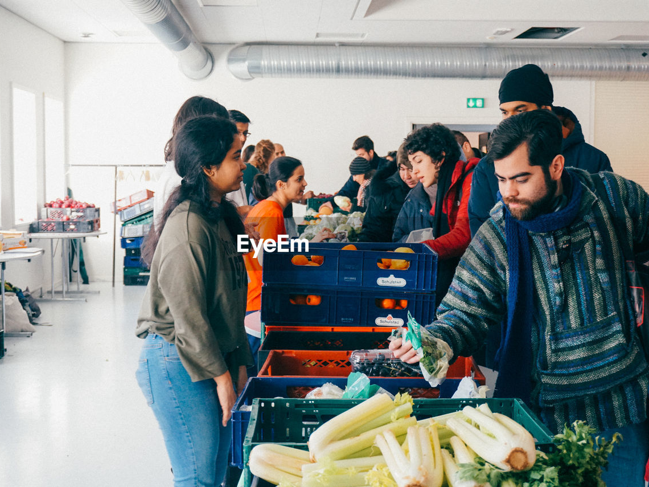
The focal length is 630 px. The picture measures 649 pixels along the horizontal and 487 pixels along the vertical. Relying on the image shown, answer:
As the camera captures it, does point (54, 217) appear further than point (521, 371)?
Yes

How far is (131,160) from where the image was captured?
343 inches

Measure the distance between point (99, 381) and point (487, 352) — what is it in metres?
3.08

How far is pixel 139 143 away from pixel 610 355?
26.4 feet

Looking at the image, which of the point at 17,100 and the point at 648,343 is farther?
the point at 17,100

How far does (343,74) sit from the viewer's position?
26.6 feet

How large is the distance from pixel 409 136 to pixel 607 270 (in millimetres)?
1510

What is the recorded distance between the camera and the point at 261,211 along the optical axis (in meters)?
2.96

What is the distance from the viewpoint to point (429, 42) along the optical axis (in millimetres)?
8342

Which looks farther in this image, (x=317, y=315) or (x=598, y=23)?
(x=598, y=23)

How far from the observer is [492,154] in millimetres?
1602

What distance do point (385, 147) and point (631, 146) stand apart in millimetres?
3653

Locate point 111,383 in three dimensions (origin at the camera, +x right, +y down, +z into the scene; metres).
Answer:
(-1.48, 0.97, 4.37)

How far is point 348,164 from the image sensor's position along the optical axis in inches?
351

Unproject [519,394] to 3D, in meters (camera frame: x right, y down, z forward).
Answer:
(0.50, 0.39, 1.60)

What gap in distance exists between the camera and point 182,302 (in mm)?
1786

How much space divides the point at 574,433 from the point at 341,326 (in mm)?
1136

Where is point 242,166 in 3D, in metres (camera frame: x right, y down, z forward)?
(-0.27, -0.26, 2.08)

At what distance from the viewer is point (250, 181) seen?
5.14 meters

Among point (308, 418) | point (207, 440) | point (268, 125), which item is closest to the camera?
point (308, 418)

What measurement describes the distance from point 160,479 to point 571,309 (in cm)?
221

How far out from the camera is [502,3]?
690cm

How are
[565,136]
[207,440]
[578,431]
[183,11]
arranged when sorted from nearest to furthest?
[578,431] → [207,440] → [565,136] → [183,11]
